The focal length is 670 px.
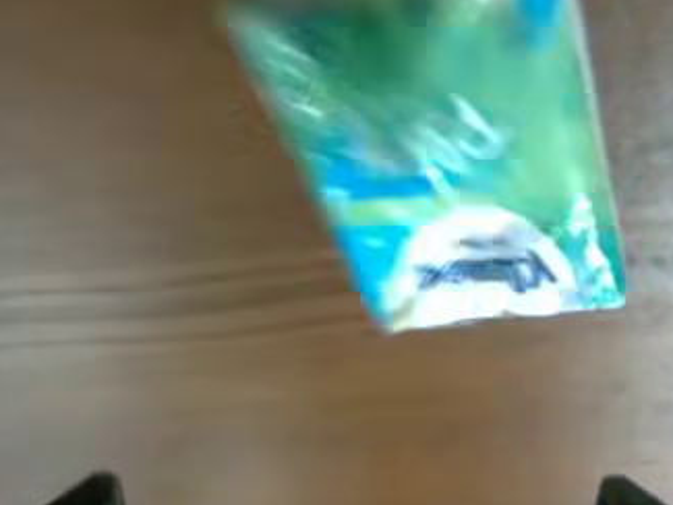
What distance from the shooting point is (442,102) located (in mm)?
104

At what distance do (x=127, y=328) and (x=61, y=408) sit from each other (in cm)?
5.1

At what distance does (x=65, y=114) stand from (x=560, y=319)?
12.6cm

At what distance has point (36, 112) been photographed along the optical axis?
0.486 ft

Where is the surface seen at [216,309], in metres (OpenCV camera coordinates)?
(-0.032, 0.015, 0.180)

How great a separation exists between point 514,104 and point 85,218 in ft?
0.36

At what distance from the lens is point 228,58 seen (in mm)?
135

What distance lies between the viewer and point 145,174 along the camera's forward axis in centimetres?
15.5

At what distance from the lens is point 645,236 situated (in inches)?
5.83

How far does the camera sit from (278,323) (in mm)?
180

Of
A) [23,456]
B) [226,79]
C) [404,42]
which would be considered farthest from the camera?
[23,456]

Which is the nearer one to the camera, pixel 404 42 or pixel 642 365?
pixel 404 42

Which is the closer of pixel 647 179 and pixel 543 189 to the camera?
pixel 543 189

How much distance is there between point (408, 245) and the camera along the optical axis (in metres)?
0.12

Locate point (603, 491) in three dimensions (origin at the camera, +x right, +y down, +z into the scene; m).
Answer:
(0.036, 0.033, 0.089)

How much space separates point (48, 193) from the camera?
162mm

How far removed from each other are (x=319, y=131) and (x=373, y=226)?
21 millimetres

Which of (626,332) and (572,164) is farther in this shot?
(626,332)

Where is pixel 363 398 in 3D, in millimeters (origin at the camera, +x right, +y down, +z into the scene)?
(8, 43, 195)

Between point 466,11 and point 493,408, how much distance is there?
0.13 m

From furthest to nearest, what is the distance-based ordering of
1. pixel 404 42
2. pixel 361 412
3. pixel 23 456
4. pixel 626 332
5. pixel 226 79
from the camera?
pixel 23 456 → pixel 361 412 → pixel 626 332 → pixel 226 79 → pixel 404 42

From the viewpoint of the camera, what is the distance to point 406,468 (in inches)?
8.48

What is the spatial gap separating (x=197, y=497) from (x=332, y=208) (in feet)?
0.53
